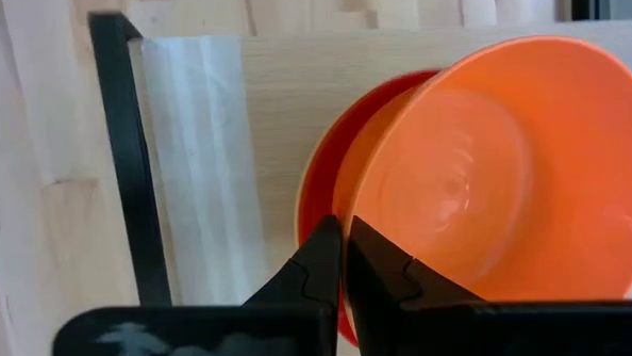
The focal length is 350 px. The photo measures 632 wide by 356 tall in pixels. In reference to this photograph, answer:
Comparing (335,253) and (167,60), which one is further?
(167,60)

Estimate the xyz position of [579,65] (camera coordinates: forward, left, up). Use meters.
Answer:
(0.111, -0.085, 0.036)

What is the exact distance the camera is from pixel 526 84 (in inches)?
4.88

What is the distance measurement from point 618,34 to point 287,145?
0.216m

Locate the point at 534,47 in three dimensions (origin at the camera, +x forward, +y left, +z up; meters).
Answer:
(0.106, -0.067, 0.040)

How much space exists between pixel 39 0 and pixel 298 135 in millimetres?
256

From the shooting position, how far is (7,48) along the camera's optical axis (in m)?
0.266

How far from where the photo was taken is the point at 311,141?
0.178 m

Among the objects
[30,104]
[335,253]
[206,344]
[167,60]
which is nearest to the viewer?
[206,344]

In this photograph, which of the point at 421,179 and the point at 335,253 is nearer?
the point at 335,253

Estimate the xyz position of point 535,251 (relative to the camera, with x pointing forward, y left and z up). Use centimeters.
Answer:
(14.6, -9.3, -3.1)

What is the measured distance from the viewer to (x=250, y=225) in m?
0.176

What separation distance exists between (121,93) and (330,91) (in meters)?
0.095

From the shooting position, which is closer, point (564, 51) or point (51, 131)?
point (564, 51)

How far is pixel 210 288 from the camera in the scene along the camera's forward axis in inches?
6.82

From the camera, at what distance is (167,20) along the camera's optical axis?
290 millimetres

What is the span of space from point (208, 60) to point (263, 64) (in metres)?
0.026

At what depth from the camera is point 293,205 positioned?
180mm

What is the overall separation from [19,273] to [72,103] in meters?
0.146

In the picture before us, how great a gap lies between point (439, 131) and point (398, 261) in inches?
2.97

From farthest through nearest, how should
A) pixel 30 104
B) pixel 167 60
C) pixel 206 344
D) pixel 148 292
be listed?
pixel 30 104, pixel 167 60, pixel 148 292, pixel 206 344

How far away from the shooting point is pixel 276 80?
171 mm

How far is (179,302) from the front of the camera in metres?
0.170
